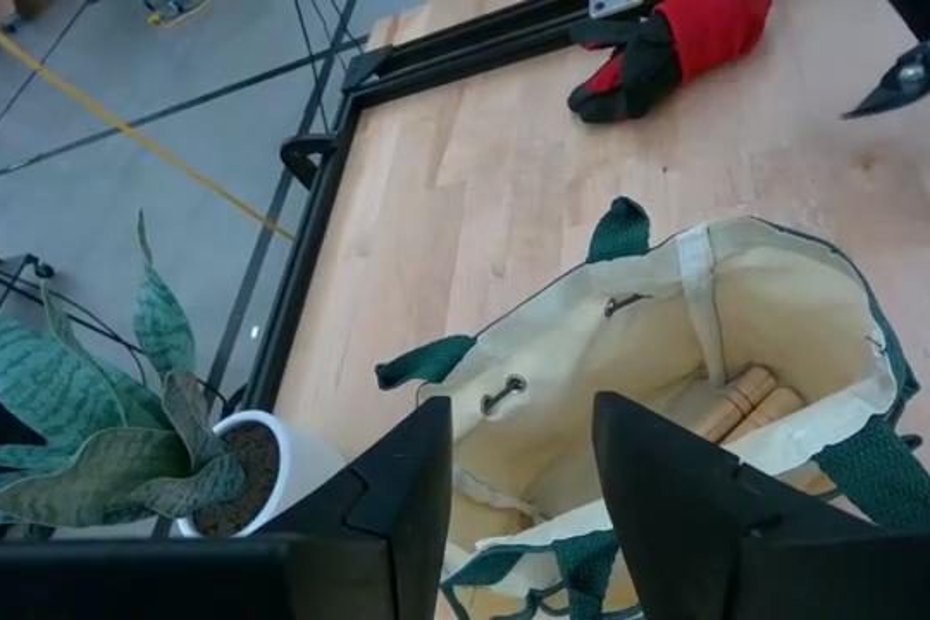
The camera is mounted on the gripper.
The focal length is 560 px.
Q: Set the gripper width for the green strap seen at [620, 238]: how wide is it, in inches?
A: About 0.9 in.
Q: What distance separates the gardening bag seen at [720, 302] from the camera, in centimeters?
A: Roughly 26.3 cm.
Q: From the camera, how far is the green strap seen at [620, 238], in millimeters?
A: The depth is 240 mm.
